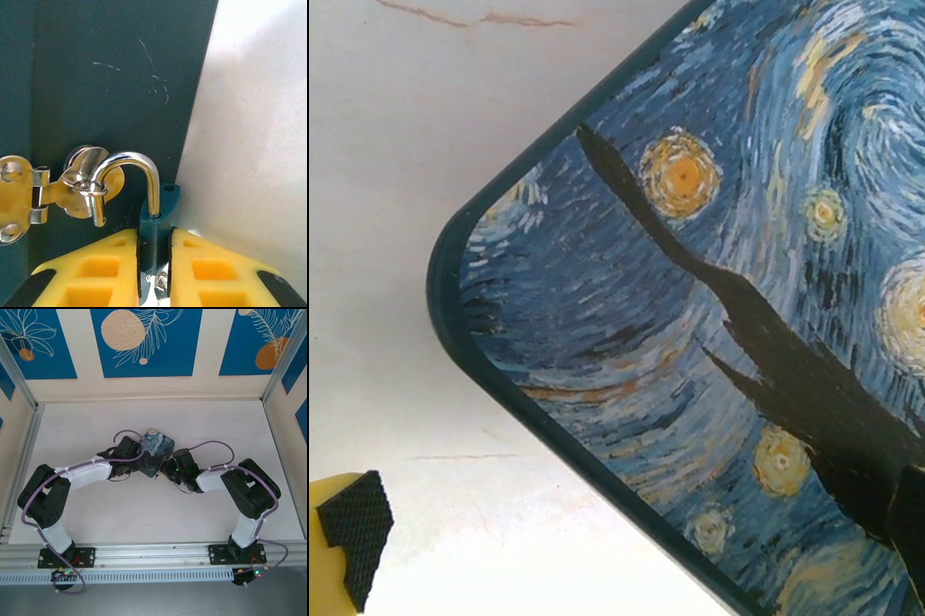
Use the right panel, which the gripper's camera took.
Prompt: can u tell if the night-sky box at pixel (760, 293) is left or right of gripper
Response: right

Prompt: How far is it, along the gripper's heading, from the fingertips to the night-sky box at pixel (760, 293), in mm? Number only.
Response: 25

